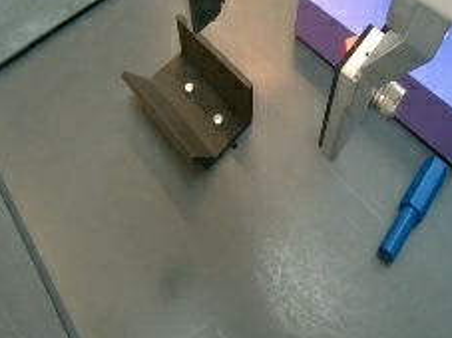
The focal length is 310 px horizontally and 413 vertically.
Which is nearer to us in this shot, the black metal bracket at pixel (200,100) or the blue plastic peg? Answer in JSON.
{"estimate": "blue plastic peg"}
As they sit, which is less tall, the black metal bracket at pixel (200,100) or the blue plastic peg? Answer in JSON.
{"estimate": "blue plastic peg"}
